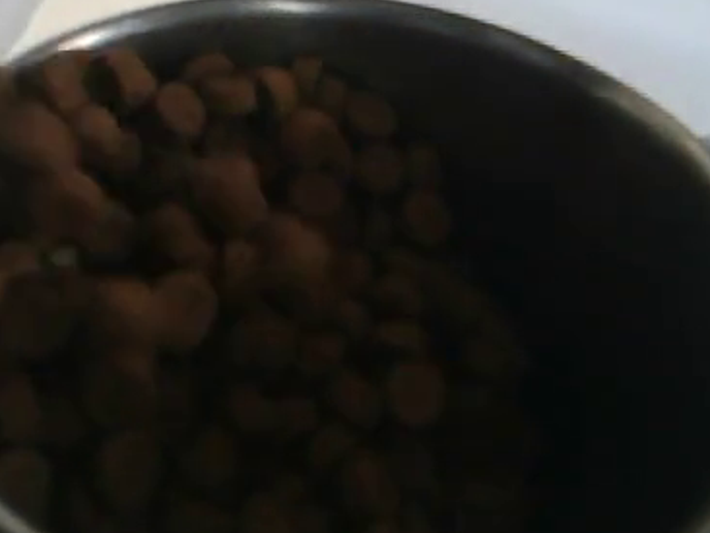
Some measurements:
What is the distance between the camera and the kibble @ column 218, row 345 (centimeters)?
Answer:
Looks like 11.0 centimeters.
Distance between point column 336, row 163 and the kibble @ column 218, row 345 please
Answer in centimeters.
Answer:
About 3.2 centimeters apart.
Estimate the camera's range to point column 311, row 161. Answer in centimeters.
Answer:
I'd estimate 12.7 centimeters.
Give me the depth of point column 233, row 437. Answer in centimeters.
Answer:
The camera is 8.5 centimeters from point column 233, row 437.
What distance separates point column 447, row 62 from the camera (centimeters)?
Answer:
I'd estimate 12.2 centimeters.
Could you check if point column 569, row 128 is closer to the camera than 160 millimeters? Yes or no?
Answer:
yes
